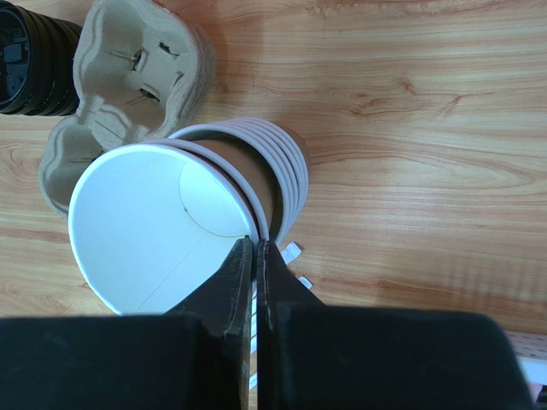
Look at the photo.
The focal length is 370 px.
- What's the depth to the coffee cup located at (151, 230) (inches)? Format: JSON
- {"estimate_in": 7.4}
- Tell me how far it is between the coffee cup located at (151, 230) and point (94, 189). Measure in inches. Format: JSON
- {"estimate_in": 1.6}
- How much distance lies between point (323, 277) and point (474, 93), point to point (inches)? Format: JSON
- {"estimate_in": 8.2}
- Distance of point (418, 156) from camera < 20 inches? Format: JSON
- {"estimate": true}
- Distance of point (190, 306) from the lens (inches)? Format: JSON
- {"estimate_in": 3.2}
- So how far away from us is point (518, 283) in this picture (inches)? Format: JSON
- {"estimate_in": 13.0}
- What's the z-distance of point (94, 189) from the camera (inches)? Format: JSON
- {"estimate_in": 6.2}
